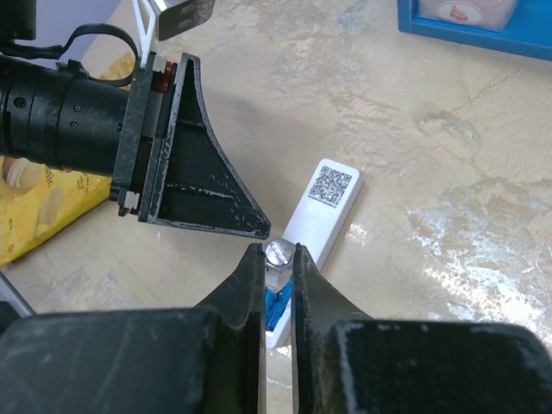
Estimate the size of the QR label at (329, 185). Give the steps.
Real size ≈ 2.7 cm
Edge pixels: (321, 202), (337, 171)
Size in pixels = sqrt((337 - 321)^2 + (202 - 171)^2) = 35 px
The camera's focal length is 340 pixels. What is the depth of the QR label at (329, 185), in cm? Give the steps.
Distance from the camera = focal length * real size / size in pixels = 340 * 2.7 / 35 = 26.2 cm
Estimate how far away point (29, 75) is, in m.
0.18
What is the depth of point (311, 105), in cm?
31.3
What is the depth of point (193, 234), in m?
0.32
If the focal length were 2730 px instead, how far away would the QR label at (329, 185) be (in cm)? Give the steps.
Distance from the camera = focal length * real size / size in pixels = 2730 * 2.7 / 35 = 210.6 cm
